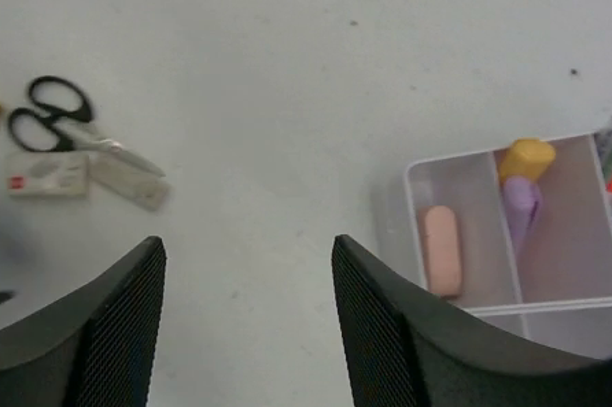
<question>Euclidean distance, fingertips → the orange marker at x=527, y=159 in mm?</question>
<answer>221 mm</answer>
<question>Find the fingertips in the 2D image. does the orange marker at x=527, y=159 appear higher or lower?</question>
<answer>Higher</answer>
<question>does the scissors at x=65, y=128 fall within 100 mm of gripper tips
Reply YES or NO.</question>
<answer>NO</answer>
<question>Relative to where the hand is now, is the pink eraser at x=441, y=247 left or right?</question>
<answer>Right</answer>
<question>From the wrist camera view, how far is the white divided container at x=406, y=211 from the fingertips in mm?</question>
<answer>214 mm</answer>
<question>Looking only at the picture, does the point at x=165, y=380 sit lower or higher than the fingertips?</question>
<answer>Lower</answer>
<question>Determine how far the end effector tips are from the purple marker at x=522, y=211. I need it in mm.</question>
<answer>219 mm</answer>
